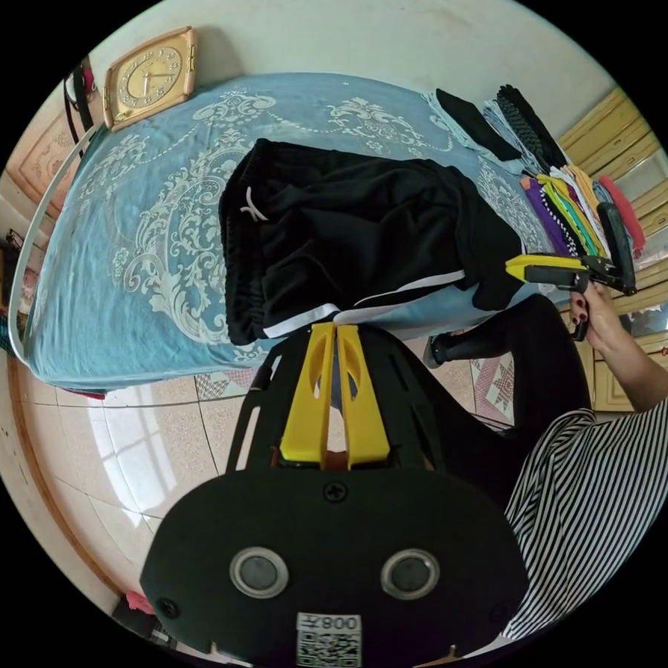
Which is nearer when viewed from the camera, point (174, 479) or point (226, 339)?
point (226, 339)

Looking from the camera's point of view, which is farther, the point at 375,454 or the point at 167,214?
the point at 167,214

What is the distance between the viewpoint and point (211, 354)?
0.305m

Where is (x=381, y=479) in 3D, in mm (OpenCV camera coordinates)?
(13, 40, 50)

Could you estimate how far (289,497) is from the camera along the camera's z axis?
1.79 inches

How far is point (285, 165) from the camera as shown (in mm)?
325

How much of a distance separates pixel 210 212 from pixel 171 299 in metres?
0.180

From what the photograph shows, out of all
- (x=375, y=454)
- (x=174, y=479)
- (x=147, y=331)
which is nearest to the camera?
(x=375, y=454)

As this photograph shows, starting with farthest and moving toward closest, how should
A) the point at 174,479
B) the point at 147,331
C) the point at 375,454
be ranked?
the point at 174,479
the point at 147,331
the point at 375,454

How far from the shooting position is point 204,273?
0.302m

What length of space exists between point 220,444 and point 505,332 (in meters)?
1.225

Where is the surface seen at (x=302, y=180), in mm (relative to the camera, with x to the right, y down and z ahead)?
(-60, -290, 333)

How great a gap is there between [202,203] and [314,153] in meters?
0.251

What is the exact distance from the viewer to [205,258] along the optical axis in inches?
12.07

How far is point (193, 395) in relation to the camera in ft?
2.694

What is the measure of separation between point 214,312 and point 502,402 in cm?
161.3

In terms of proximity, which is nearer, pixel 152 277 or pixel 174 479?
pixel 152 277

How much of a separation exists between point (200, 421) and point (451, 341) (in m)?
1.152

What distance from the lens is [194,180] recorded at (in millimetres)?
323

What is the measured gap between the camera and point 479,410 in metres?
1.060

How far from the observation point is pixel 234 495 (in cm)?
4.4

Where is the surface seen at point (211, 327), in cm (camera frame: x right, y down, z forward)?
(-18.8, -1.0, 29.2)

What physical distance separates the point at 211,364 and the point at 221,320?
0.086 metres
